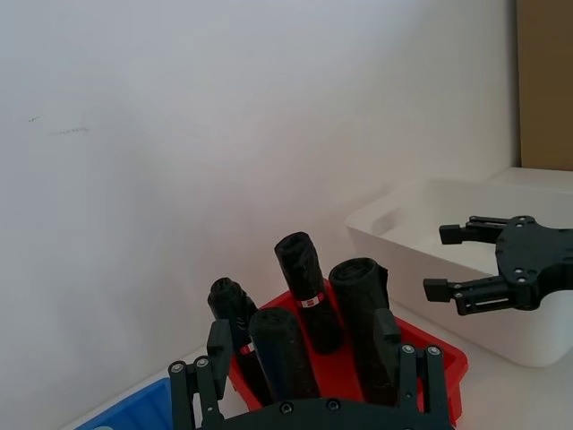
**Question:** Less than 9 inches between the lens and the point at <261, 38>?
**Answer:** No.

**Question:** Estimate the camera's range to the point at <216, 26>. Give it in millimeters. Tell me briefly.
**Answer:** In this image, the depth of the point at <216, 26> is roughly 471 millimeters.

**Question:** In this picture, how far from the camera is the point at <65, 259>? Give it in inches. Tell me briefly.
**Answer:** The estimated depth of the point at <65, 259> from the camera is 16.8 inches.

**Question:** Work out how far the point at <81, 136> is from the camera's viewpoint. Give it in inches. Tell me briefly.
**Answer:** The z-distance from the camera to the point at <81, 136> is 16.3 inches.

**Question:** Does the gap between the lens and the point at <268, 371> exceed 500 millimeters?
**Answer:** No.

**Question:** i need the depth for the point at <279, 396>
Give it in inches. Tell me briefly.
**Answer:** In this image, the depth of the point at <279, 396> is roughly 11.5 inches.

